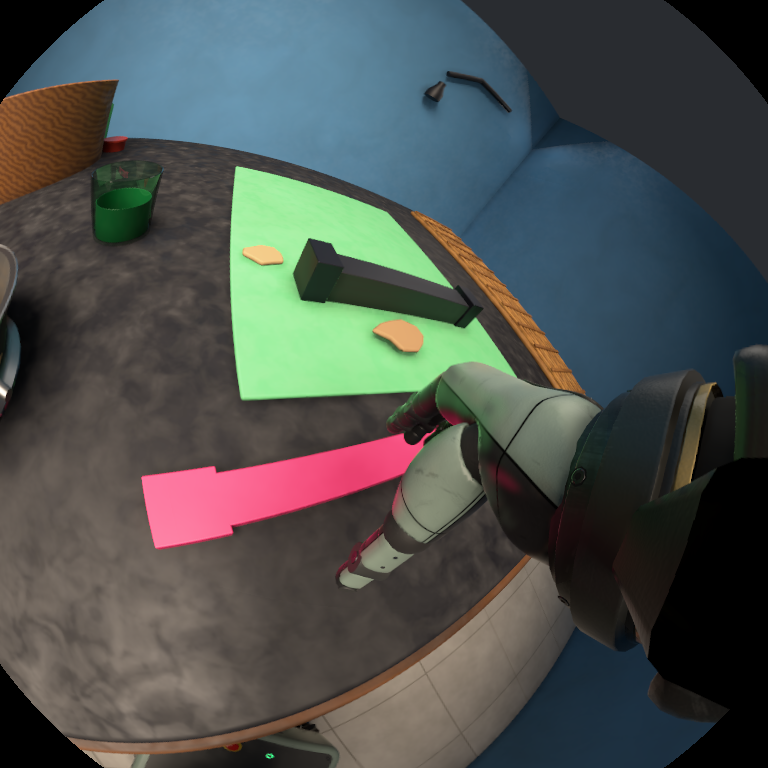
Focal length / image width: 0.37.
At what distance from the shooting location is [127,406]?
0.228 metres

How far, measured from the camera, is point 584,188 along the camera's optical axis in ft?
5.058

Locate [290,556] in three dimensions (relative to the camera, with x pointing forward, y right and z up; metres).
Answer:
(0.244, -0.095, -0.175)

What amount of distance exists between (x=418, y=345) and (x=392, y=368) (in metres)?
0.087

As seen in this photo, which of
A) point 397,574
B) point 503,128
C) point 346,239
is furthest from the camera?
point 503,128

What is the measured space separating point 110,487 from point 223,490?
12.6 centimetres

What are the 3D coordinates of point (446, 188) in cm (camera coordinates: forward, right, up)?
(204.1, 54.1, 169.3)

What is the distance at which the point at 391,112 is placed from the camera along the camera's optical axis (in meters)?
1.327

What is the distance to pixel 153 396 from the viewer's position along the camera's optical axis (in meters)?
0.255

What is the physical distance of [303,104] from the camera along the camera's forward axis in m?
1.107

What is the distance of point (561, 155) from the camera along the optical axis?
160.8 cm

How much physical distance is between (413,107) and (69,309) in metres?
2.222

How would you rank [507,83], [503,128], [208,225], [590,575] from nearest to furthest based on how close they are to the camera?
[590,575], [208,225], [507,83], [503,128]

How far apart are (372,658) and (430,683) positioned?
1069 mm

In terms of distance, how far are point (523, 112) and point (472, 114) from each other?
55.7cm

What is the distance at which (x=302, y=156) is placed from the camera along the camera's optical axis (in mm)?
1433

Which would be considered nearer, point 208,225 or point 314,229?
point 208,225

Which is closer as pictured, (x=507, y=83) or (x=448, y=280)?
(x=448, y=280)

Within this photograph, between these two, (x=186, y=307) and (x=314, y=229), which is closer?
(x=186, y=307)

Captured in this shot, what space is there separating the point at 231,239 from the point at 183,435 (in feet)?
1.423

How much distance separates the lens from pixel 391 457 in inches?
14.56

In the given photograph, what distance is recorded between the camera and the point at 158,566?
16.5cm

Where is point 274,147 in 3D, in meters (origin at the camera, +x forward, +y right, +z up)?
(1.298, -0.701, 1.513)
